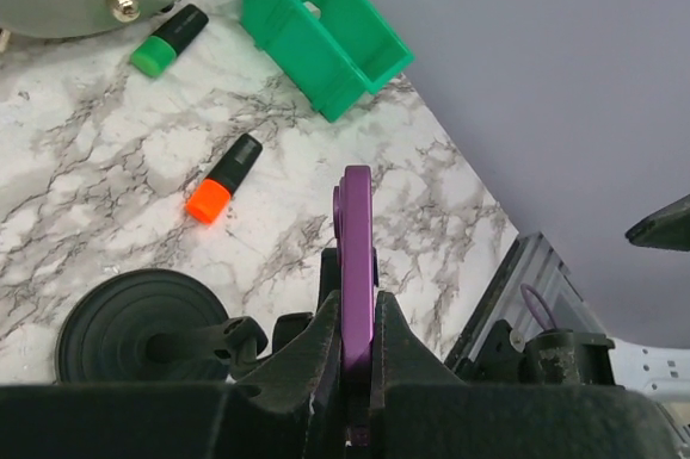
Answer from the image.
Someone sees this photo reflected in a mirror. Which half, right or left, should they look at to find the orange highlighter at [213, 194]?
A: left
B: right
Answer:
B
If you slide a sheet of paper down over the printed photo from its top edge, which of the green highlighter at [162, 47] or the orange highlighter at [213, 194] gets hidden first?
A: the orange highlighter
B: the green highlighter
Answer:
B
